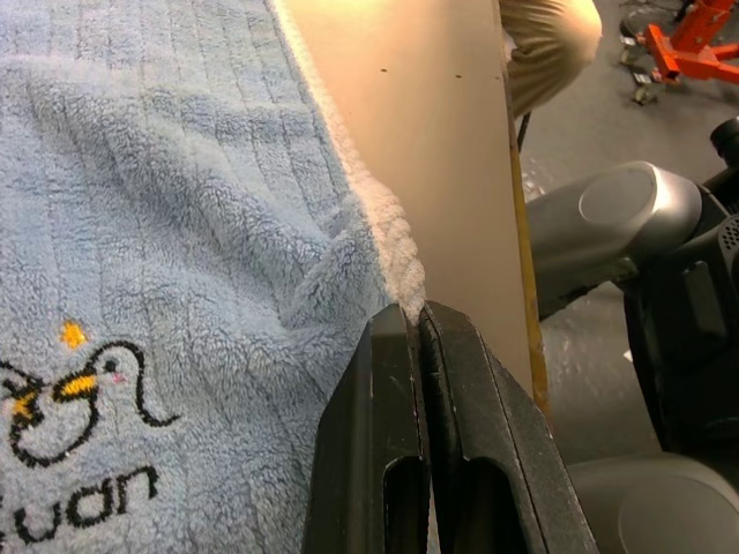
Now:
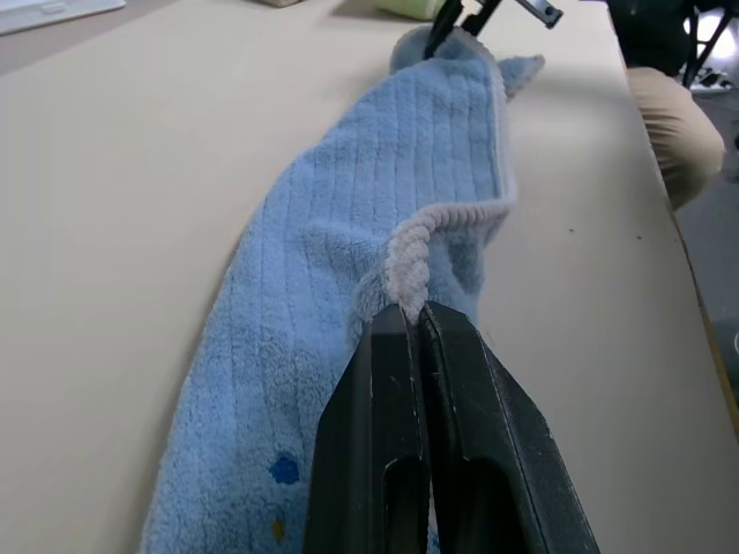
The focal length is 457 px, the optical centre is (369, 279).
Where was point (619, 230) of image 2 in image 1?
[438, 69]
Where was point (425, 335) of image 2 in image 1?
on the gripper
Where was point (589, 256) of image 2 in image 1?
[397, 98]
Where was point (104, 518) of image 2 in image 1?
out of view
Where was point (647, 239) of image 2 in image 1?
[468, 79]
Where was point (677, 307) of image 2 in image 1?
[486, 149]
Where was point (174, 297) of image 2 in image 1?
out of view
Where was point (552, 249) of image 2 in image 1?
[354, 91]
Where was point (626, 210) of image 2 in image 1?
[451, 49]
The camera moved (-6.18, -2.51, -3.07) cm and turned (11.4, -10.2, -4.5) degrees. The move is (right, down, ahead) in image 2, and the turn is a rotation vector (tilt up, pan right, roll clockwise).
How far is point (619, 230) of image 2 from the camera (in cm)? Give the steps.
Match in image 1: (438, 69)
Lens distortion: small
Corrected for the turn = (438, 69) rotated by (-11.4, 10.2, 4.5) degrees = (530, 173)
Disparity in x = 530 - 619 = -89 px
Pixels from centre = 530 - 369 = 161 px
Depth = (focal length * move right - pixels from centre * move ahead) / disparity = (457 * (-6.18) - 161 * (-3.07)) / (-89) = (-2824.26 - (-494.27)) / (-89) = -2329.99 / (-89) = 26.2 cm
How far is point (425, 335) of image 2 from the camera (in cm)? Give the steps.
Match in image 1: it moves with the camera, so can't triangulate
Depth by eye ~ 7.9 cm
